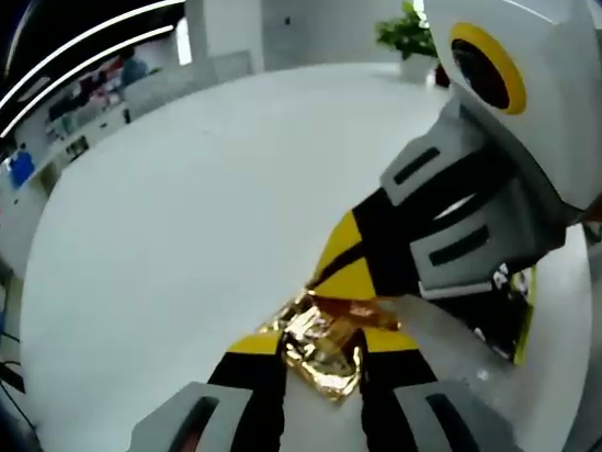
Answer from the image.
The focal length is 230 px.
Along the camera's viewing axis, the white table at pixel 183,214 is 209 millimetres out.
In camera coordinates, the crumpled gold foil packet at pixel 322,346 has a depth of 114 millimetres.
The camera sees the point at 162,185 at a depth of 254 millimetres.
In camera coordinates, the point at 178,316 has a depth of 134 millimetres.
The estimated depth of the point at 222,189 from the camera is 233 millimetres.
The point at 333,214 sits 192 millimetres from the camera.
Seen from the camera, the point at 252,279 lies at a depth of 154 millimetres.
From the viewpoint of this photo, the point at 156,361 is 110 millimetres away.
